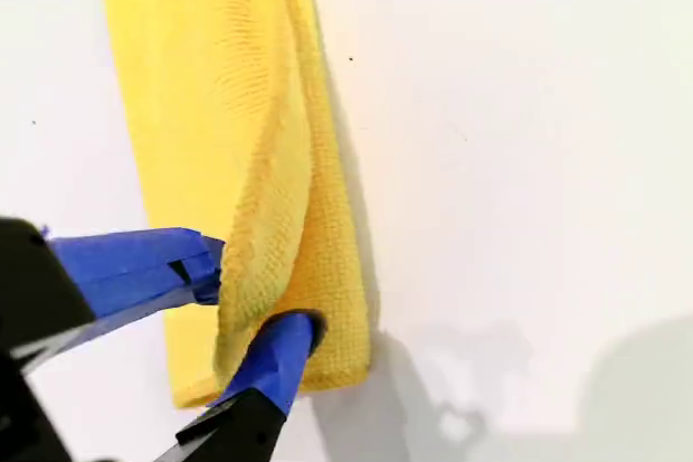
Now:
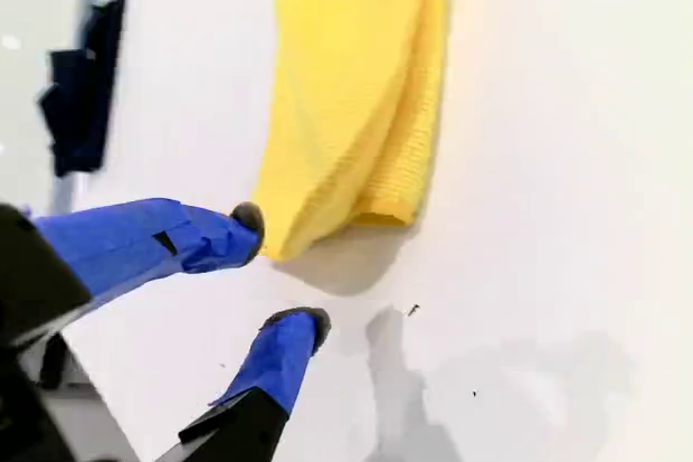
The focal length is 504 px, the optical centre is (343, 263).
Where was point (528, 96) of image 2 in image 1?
[523, 256]
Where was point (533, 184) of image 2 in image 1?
[566, 351]
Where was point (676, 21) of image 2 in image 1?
[669, 168]
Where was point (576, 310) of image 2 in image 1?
out of view
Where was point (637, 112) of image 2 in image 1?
[659, 268]
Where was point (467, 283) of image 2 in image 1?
out of view
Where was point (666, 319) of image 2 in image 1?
out of view
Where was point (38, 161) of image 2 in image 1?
out of view
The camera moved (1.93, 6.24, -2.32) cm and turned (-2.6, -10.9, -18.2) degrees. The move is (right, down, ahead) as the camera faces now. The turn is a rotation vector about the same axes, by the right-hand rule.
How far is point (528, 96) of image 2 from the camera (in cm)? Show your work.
Same point in image 1: (523, 256)
Lens distortion: small
Corrected for the turn = (523, 256) rotated by (2.6, 10.9, 18.2) degrees = (635, 310)
Disparity in y = 310 - 96 = 214 px
Pixels from centre = 310 - 263 = 47 px
Depth = (focal length * move down - pixels from centre * move ahead) / disparity = (504 * 6.24 - 47 * (-2.32)) / 214 = (3144.96 - (-109.04)) / 214 = 3254 / 214 = 15.2 cm
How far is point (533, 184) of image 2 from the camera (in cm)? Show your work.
Same point in image 1: (566, 351)
Lens distortion: small
Corrected for the turn = (566, 351) rotated by (2.6, 10.9, 18.2) degrees = (647, 423)
Disparity in y = 423 - 184 = 239 px
Pixels from centre = 423 - 263 = 160 px
Depth = (focal length * move down - pixels from centre * move ahead) / disparity = (504 * 6.24 - 160 * (-2.32)) / 239 = (3144.96 - (-371.2)) / 239 = 3516.16 / 239 = 14.7 cm
